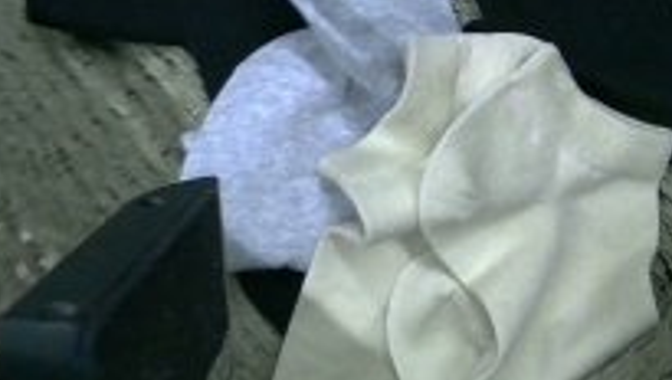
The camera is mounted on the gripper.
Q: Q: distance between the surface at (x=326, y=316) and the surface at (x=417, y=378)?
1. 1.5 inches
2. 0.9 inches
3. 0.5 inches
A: 1.
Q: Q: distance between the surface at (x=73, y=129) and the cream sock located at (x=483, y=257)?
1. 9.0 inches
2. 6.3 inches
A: 2.
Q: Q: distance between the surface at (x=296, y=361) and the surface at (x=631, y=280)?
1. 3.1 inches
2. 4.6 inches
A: 2.
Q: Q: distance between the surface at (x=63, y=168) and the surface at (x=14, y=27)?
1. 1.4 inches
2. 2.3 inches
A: 2.
